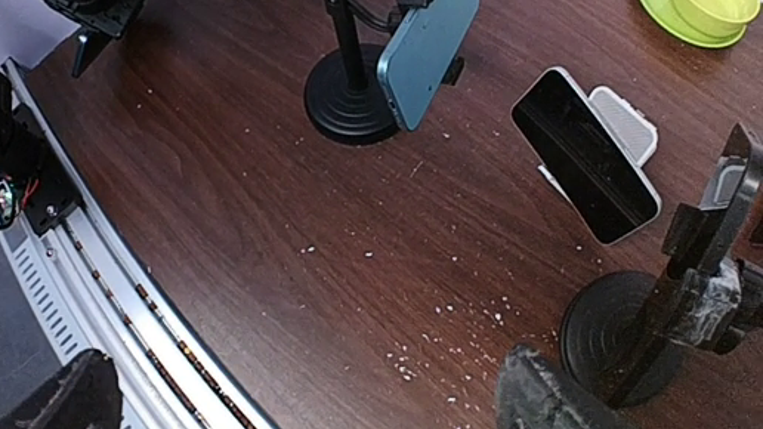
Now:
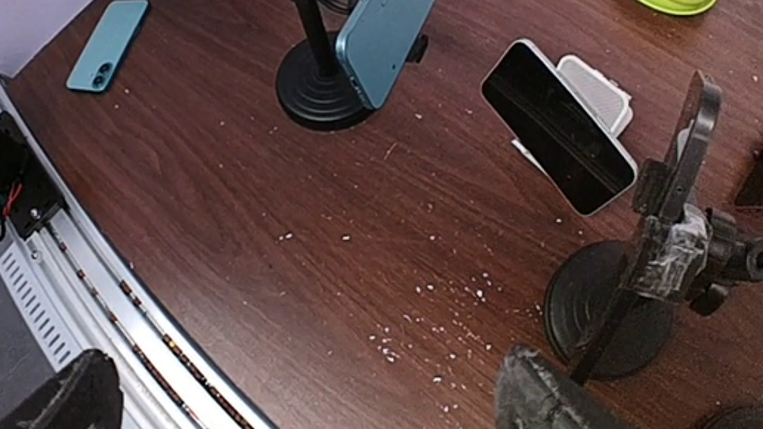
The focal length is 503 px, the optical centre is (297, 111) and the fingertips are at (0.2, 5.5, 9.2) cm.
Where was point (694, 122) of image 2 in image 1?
[739, 180]
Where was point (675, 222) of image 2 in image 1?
[712, 275]
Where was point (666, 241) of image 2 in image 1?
[703, 294]
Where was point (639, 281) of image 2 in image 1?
[674, 330]
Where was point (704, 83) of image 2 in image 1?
[749, 140]
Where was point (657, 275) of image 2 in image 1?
[691, 325]
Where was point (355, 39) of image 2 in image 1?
[397, 61]
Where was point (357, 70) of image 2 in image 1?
[396, 92]
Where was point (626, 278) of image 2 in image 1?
[661, 325]
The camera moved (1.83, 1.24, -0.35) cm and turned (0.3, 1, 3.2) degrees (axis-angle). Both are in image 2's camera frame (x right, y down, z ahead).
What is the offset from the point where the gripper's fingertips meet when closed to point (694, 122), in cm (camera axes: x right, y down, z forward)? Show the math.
In image 1: (739, 180)
Lens distortion: too large to triangulate
Estimated depth ≈ 12.7 cm
Right of the camera ≈ 12.8 cm
Down from the camera ≈ 0.4 cm
Offset = (right, down, depth) - fingertips = (12.8, 0.4, 12.7) - (0.2, 5.5, 9.2) = (12.6, -5.1, 3.5) cm
Between the fingers? no
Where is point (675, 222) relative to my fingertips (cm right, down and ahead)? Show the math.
In image 1: (712, 275)
Lens distortion: too large to triangulate
Estimated depth ≈ 13.1 cm
Right of the camera ≈ 12.5 cm
Down from the camera ≈ 3.7 cm
Offset = (right, down, depth) - fingertips = (12.5, 3.7, 13.1) - (0.2, 5.5, 9.2) = (12.3, -1.8, 3.9) cm
Between the fingers? no
